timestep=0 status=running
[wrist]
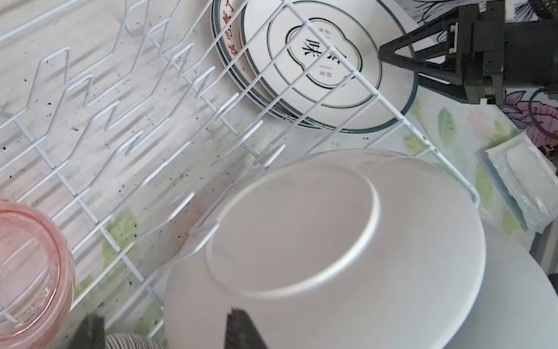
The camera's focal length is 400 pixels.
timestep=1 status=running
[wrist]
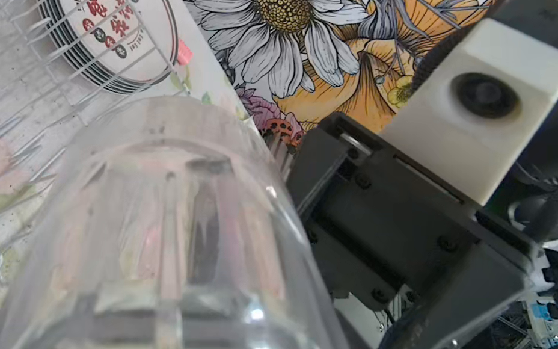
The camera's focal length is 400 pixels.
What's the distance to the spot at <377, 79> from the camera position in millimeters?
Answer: 756
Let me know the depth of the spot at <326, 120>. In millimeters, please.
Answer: 226
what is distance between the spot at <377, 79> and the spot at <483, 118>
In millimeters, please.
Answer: 608
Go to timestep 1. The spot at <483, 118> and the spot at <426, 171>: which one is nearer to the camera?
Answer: spot at <483, 118>
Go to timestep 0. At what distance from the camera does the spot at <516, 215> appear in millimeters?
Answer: 577
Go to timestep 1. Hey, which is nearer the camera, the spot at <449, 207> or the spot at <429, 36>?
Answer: spot at <449, 207>
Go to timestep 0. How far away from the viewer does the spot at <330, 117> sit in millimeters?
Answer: 443
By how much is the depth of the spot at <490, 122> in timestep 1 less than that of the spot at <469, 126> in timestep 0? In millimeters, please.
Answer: 423
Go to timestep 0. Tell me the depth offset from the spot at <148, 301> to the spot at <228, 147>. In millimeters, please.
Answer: 80
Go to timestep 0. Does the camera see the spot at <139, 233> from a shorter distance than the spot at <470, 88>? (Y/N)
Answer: Y
